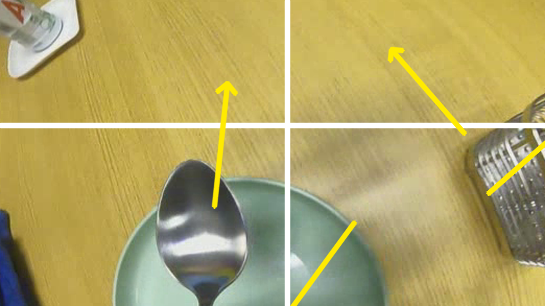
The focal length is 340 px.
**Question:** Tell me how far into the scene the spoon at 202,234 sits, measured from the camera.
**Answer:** 13.7 cm

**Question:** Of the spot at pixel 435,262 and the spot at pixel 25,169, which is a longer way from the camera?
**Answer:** The spot at pixel 25,169

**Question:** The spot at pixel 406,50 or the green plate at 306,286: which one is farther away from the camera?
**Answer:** The spot at pixel 406,50

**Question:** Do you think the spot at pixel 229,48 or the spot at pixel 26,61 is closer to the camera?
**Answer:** The spot at pixel 229,48

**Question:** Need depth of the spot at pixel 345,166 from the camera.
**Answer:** 24.5 cm

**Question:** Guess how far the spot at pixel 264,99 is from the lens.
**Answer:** 27.6 cm

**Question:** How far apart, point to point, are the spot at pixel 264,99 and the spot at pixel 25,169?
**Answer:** 28.3 cm

